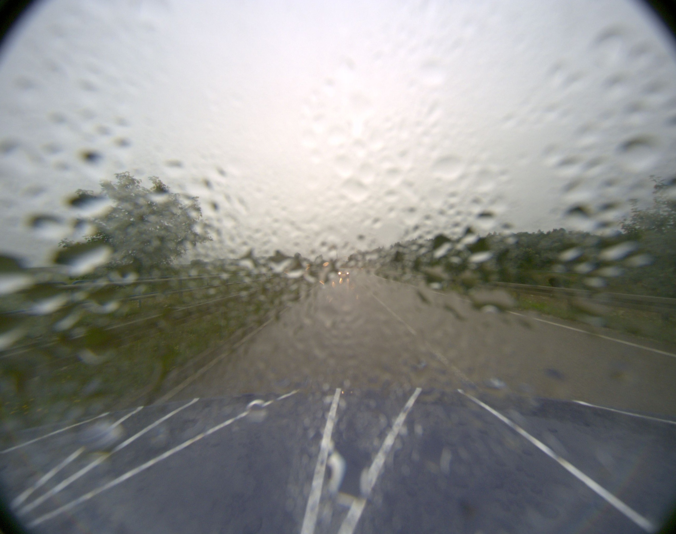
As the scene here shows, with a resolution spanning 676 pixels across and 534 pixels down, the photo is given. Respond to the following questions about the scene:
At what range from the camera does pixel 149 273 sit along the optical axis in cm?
1062

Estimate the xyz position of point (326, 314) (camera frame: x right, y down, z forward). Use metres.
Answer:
(-0.47, 1.59, 8.36)

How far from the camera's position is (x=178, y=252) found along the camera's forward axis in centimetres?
1391

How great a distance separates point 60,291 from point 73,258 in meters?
6.24

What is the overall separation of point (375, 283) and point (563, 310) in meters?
15.2

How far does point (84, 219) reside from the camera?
1016 cm

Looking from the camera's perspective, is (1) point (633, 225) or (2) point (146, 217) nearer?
(1) point (633, 225)

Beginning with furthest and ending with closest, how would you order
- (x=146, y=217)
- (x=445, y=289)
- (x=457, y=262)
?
(x=457, y=262), (x=445, y=289), (x=146, y=217)

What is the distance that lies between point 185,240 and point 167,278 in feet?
7.97

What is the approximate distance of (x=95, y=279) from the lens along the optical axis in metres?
10.2

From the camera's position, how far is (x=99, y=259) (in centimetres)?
1095

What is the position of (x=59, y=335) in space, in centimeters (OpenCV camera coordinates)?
(-651, 154, 553)

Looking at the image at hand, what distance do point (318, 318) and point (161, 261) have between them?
9548 millimetres

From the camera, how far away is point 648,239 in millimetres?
7155

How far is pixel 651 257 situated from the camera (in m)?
7.67

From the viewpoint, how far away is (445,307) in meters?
9.07

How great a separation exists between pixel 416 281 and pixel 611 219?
1376 centimetres

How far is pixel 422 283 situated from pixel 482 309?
10.3m

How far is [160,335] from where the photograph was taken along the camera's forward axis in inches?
156

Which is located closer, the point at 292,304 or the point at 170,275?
the point at 292,304

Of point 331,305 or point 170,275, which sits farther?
point 170,275

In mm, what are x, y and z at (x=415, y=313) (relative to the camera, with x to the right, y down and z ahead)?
(2617, 1486, 8120)

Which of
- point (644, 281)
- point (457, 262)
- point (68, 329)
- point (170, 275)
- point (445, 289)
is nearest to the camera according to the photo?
point (68, 329)
